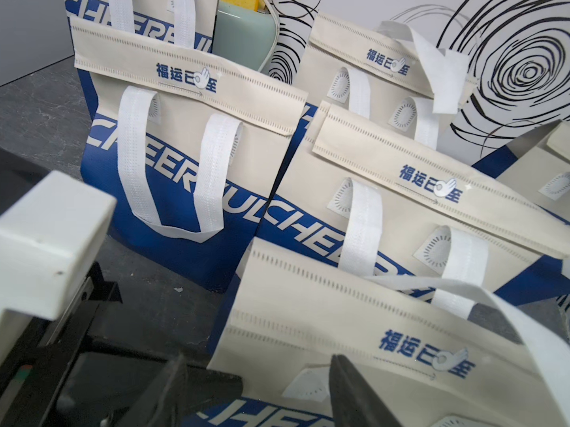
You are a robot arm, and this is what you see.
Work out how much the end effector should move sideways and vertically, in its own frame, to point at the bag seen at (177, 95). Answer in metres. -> Left: 0.073 m, up: 0.073 m.
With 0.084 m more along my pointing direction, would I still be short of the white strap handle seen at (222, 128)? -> Yes.
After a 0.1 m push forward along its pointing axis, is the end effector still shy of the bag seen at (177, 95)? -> Yes.
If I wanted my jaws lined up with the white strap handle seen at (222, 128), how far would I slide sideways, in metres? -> Left: 0.029 m.
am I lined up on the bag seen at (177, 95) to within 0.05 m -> No.
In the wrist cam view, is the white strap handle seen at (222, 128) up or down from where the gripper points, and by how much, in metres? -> Up: 0.054 m.
